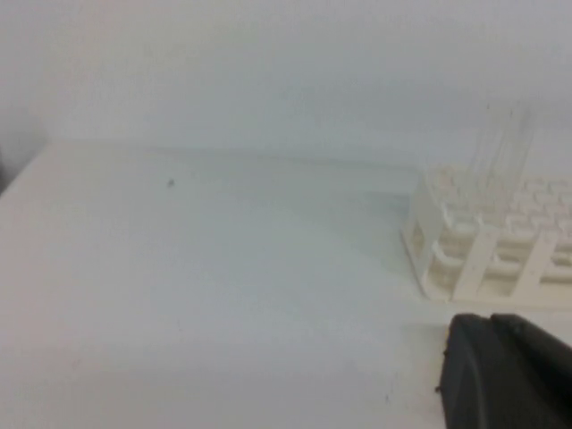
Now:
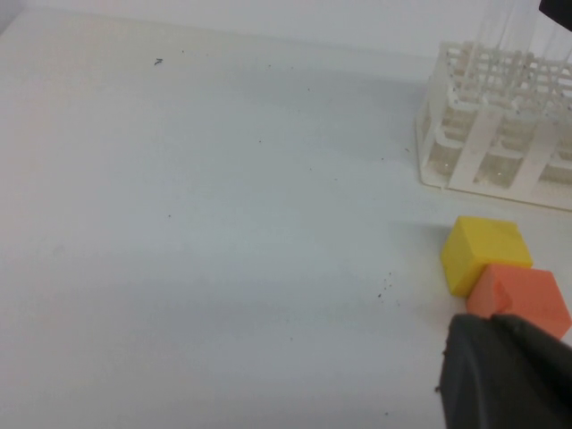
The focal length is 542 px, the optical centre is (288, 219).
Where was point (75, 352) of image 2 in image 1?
out of view
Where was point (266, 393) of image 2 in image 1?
out of view
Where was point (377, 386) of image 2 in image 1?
out of view
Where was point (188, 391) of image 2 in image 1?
out of view
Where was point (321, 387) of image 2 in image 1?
out of view
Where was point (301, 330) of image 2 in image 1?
out of view
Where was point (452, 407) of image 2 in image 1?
on the gripper
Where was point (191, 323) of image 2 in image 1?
out of view
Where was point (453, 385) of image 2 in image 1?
on the gripper
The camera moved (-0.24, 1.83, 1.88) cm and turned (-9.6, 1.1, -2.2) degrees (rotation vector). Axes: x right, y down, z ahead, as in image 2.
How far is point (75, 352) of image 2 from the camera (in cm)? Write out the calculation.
Match in image 1: out of view, so can't triangulate
Estimated depth ≈ 25.5 cm
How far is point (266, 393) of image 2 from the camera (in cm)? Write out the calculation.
Match in image 1: out of view, so can't triangulate
Estimated depth ≈ 24.4 cm
